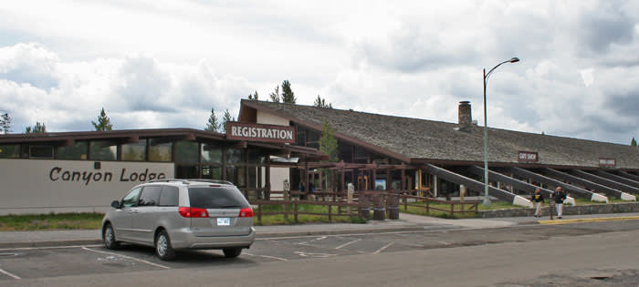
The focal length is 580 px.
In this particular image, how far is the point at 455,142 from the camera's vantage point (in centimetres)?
4562

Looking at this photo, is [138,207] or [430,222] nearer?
[138,207]

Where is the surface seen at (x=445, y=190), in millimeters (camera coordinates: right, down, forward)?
(8555, 3212, 38969)

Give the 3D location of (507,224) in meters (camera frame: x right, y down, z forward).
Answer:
(8.05, 3.48, 24.70)

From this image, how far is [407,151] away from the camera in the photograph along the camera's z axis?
122 feet

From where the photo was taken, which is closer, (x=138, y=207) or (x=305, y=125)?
(x=138, y=207)

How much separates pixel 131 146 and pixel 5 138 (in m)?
4.96

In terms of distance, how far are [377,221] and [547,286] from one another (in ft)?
47.8

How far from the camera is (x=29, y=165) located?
2070 centimetres

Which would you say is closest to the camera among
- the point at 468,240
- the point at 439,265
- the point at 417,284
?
the point at 417,284

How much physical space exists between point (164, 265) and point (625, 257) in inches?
398

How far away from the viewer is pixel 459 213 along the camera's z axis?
28.2 m

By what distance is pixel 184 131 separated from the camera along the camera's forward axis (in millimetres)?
23562

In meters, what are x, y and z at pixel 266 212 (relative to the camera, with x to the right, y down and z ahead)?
(-1.96, 2.55, 21.17)

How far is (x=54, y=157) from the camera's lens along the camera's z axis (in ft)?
69.8

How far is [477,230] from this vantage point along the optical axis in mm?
21797

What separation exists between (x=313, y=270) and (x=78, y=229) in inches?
379

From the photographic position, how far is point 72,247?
14.0 m

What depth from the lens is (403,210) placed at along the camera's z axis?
96.8 feet

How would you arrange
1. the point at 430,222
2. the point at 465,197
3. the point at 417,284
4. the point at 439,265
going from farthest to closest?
the point at 465,197, the point at 430,222, the point at 439,265, the point at 417,284

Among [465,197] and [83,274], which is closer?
[83,274]

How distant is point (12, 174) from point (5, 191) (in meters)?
0.64

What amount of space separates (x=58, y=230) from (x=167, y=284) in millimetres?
9466
